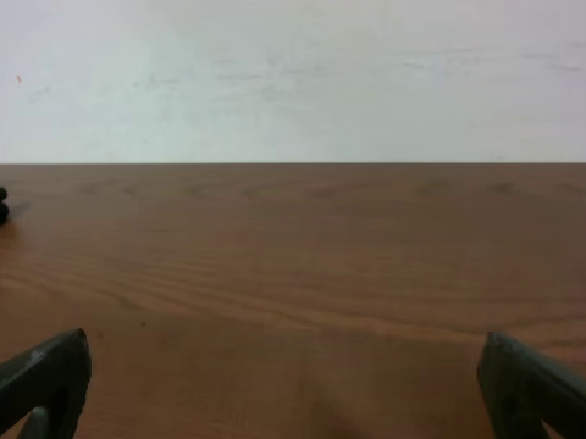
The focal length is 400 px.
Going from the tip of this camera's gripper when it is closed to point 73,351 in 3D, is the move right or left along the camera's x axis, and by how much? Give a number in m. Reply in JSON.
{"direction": "left", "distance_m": 0.047}

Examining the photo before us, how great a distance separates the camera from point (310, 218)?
483 millimetres

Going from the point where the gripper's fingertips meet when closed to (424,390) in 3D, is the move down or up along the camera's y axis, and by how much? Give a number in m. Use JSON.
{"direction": "down", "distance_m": 0.082}

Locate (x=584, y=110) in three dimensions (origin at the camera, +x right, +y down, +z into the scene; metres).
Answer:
(0.365, -0.137, 0.500)

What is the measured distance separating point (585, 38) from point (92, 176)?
0.742 metres

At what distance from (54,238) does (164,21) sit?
1.133 feet

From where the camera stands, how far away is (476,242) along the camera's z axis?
40.7 cm

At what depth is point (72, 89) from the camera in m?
0.672

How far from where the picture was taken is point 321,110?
58.4cm

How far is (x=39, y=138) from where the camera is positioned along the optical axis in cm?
75.0

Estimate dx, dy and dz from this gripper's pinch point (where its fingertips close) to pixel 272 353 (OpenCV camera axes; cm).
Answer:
(-1.3, 7.1, 21.7)

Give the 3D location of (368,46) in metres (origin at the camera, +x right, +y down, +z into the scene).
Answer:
(0.099, -0.228, 0.523)

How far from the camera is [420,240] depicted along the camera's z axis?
1.377 ft

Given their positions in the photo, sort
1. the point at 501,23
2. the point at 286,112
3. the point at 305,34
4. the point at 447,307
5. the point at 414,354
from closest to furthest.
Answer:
the point at 414,354, the point at 447,307, the point at 501,23, the point at 305,34, the point at 286,112

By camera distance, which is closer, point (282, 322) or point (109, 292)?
point (282, 322)

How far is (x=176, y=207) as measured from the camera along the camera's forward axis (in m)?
0.545

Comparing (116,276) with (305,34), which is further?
(305,34)

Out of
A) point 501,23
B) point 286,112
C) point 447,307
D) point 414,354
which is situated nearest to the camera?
point 414,354

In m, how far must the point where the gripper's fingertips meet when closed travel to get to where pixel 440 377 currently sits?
0.224

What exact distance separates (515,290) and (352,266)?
0.470ft

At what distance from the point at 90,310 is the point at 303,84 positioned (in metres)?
0.401

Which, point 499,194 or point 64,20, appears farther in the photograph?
point 64,20

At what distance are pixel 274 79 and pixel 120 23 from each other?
253 mm

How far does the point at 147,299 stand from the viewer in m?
0.384

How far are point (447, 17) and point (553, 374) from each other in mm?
513

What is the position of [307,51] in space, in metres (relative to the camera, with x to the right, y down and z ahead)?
(0.019, -0.232, 0.546)

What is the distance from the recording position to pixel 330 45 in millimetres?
534
